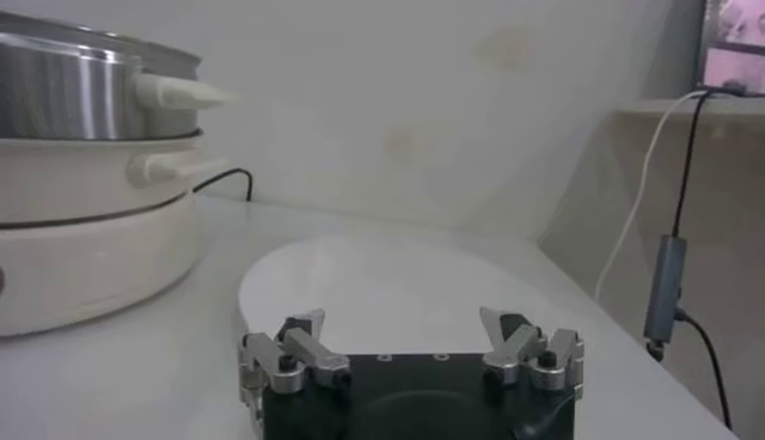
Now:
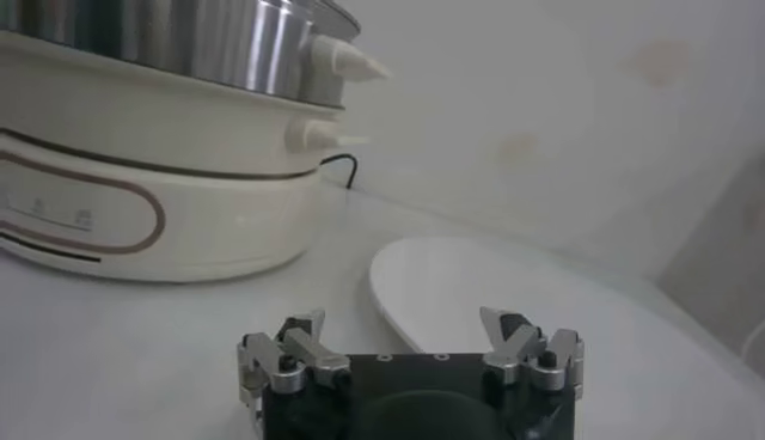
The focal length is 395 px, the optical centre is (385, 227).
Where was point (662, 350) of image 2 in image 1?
[516, 305]
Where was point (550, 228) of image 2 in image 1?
[442, 208]
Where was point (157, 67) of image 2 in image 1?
out of view
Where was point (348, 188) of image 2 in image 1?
[247, 200]
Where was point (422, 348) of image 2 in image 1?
hidden
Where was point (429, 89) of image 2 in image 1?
[308, 94]
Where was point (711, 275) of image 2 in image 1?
[580, 228]
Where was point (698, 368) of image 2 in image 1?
[539, 315]
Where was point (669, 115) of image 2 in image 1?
[524, 93]
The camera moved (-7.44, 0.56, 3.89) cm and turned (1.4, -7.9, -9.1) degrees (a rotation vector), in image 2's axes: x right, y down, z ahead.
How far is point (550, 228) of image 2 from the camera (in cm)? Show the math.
Match in image 1: (442, 208)
Lens distortion: small
Corrected for the turn = (442, 208) rotated by (-1.4, 7.9, 9.1) degrees = (500, 231)
Shift in x = 500 - 550 = -50 px
Pixels from centre = 500 - 385 = 115 px
Depth = (focal length · move right - pixels from centre · move ahead) / shift = (395 · (-7.44) - 115 · 3.89) / (-50) = (-2938.8 - 447.35) / (-50) = -3386.15 / (-50) = 67.7 cm
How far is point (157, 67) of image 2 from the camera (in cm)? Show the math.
Match in image 1: out of view, so can't triangulate
Depth ≈ 22.4 cm
